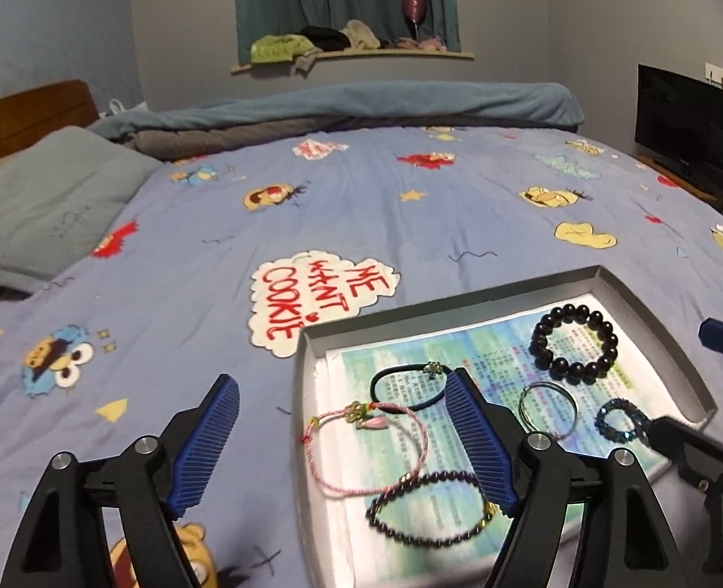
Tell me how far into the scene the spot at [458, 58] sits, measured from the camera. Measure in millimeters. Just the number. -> 1733
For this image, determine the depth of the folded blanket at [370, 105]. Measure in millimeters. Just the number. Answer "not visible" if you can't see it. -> 930
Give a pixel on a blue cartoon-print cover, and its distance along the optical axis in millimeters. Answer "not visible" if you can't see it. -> [216, 238], 437 mm
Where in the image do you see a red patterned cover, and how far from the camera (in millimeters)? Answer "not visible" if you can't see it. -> not visible
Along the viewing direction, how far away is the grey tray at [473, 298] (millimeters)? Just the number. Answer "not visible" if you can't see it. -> 256
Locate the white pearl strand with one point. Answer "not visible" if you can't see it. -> not visible
